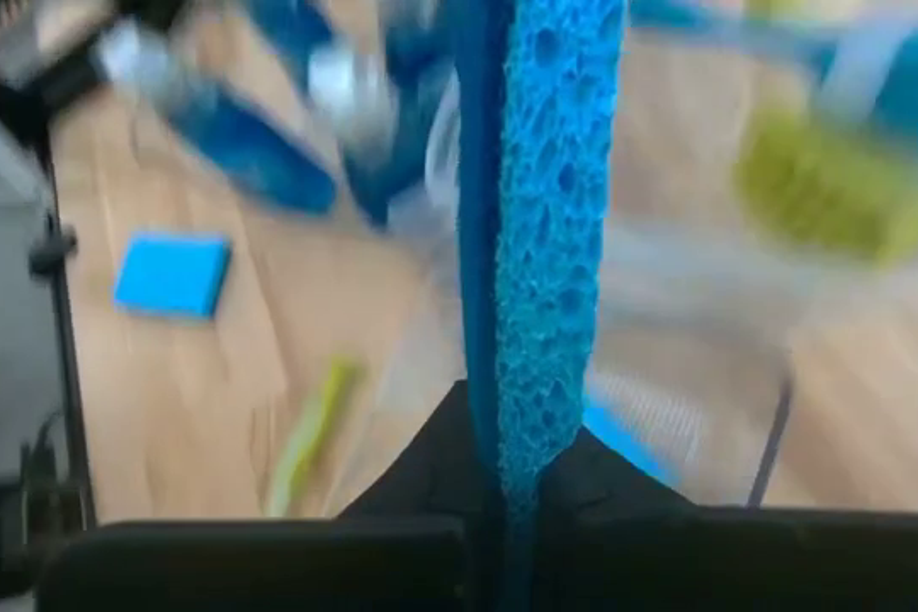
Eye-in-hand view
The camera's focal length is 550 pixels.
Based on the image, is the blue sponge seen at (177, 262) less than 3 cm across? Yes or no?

no

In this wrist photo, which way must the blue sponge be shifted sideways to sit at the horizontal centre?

right

